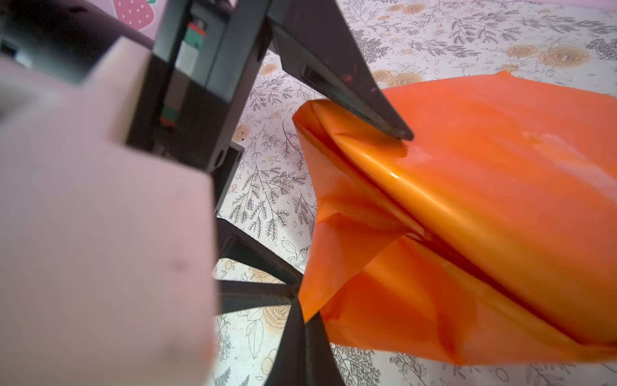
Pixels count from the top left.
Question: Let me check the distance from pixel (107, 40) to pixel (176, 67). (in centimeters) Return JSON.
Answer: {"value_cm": 2.2}

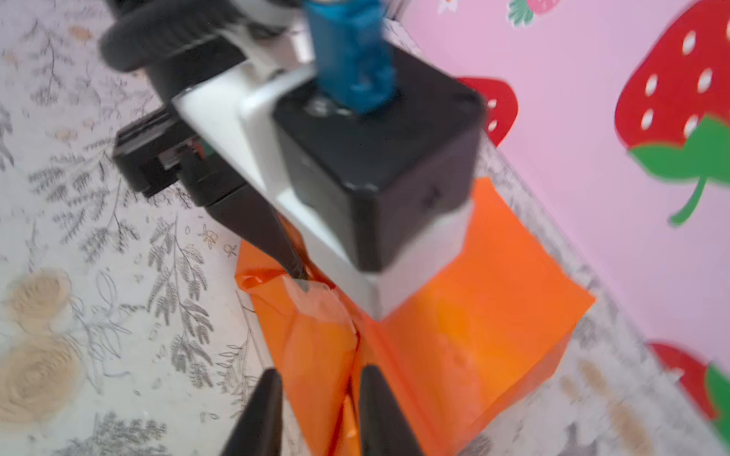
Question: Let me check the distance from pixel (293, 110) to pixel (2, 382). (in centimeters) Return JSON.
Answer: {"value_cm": 20.8}

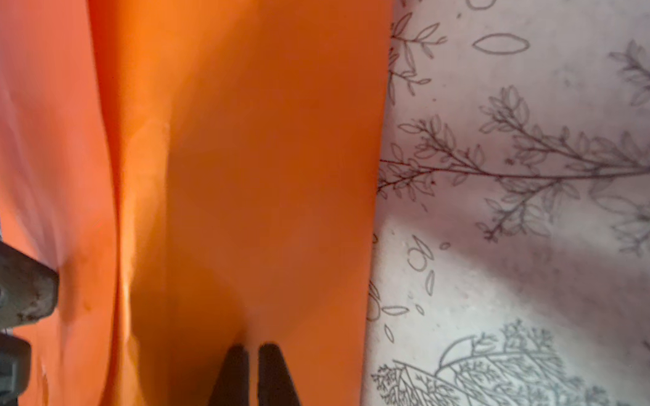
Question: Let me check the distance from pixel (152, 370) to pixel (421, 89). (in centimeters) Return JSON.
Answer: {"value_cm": 9.1}

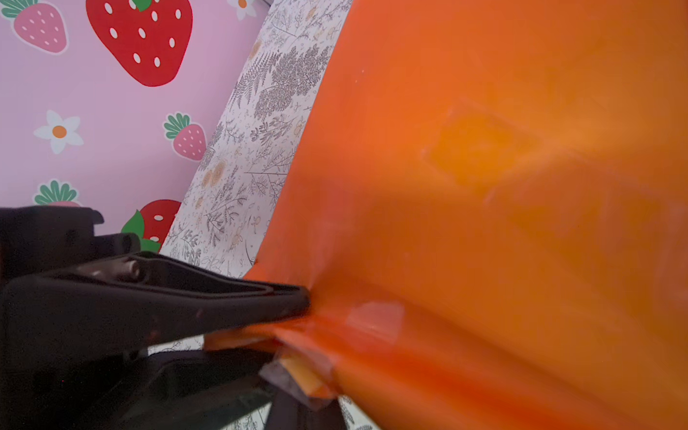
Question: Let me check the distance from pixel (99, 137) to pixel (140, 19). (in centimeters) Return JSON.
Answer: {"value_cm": 20.6}

